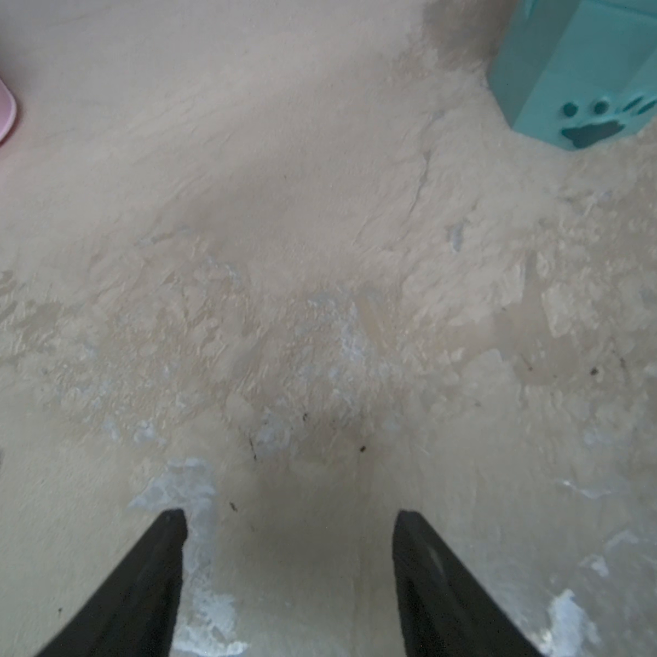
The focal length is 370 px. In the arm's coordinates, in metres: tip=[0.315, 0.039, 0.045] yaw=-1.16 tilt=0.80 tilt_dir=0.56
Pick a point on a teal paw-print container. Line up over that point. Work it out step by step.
Teal paw-print container: pixel (592, 64)
Where the gripper would land: (305, 518)
Offset right in the image: about 0.096 m
Offset up in the image: about 0.127 m
Image right, in the arm's axes = (cos(yaw), sin(yaw)) = (cos(-1.16), sin(-1.16)) = (0.399, -0.917)
Image up, in the arm's axes = (-sin(yaw), cos(yaw)) = (0.917, 0.399)
Move = offset right * image right + offset up * image up = 0.096 * (0.399, -0.917) + 0.127 * (0.917, 0.399) = (0.155, -0.037) m
Goal = tip + move = (0.315, 0.039) + (0.155, -0.037) = (0.470, 0.002) m
Distance to move = sqrt(0.155^2 + (-0.037)^2) = 0.159 m
Already lined up (within 0.02 m)? 0.159 >= 0.02, so no
